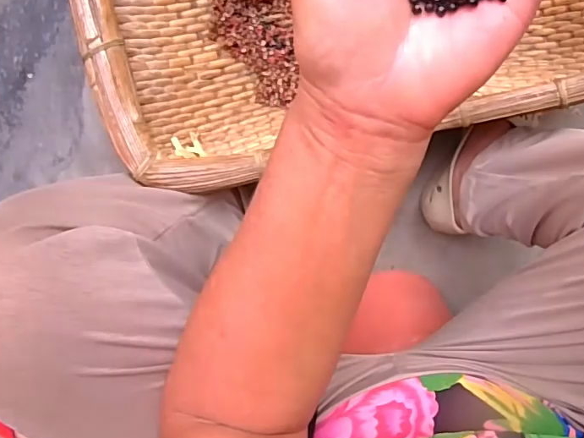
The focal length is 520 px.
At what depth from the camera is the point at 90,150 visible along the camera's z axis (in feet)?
2.03

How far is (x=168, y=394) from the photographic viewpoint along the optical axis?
0.882 feet

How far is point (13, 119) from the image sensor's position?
62.5cm

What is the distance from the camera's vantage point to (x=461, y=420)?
0.31m

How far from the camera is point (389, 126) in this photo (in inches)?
7.10

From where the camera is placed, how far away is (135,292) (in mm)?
270

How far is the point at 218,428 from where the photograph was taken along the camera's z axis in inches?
10.19
